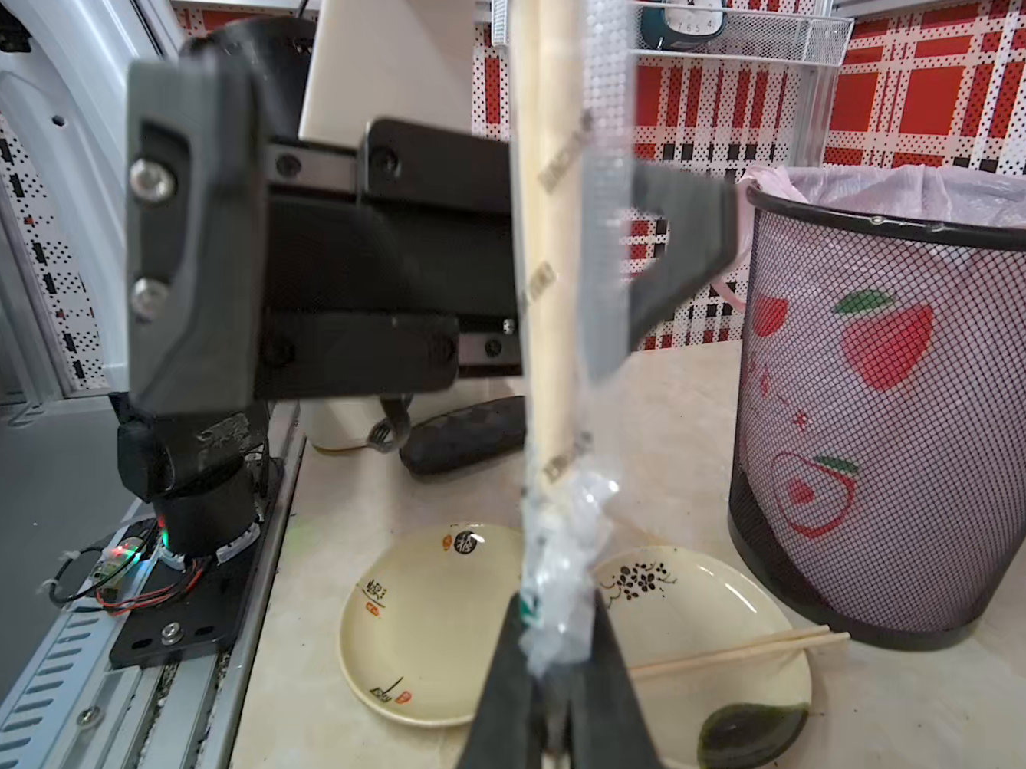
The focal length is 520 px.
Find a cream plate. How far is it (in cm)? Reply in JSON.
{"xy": [425, 606], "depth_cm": 37.1}
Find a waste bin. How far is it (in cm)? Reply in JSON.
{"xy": [936, 341], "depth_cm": 27.5}
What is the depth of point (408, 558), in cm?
40.1
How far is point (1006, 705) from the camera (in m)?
0.322
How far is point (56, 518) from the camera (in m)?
0.437
